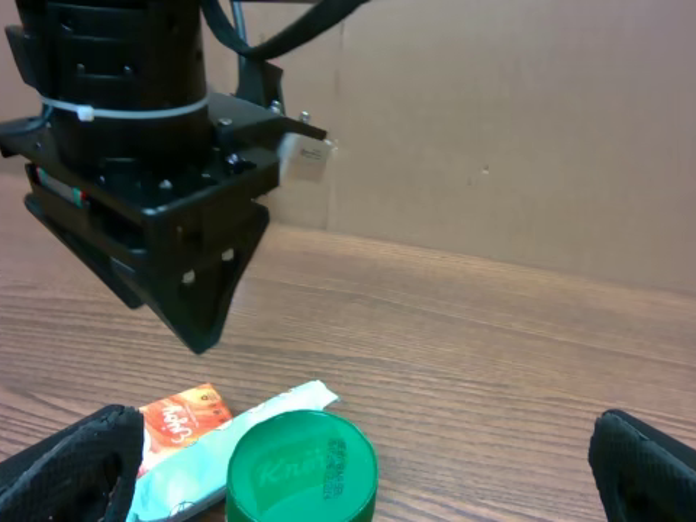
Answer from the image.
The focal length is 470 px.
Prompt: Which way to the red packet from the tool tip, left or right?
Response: Left, judging by the image.

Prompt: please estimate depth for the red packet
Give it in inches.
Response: 11.6 inches.

